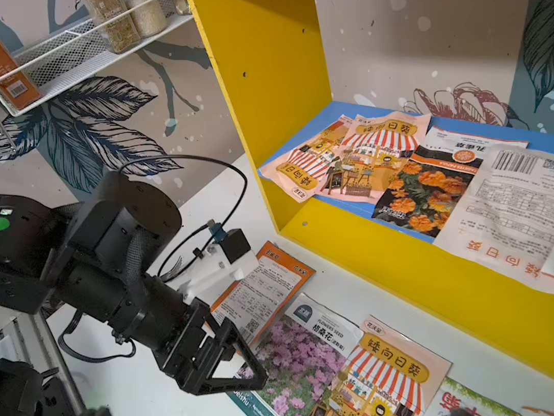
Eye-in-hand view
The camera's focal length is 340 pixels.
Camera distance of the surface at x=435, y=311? The surface at x=435, y=311 sits about 44.9 cm away.
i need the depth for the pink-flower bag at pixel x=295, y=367 Around 44.8 cm.
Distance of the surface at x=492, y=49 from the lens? Its depth is about 56.8 cm.
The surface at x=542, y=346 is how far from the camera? It's roughly 38.6 cm from the lens.
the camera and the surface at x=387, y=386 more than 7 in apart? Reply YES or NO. YES
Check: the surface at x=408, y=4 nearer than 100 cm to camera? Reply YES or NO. YES
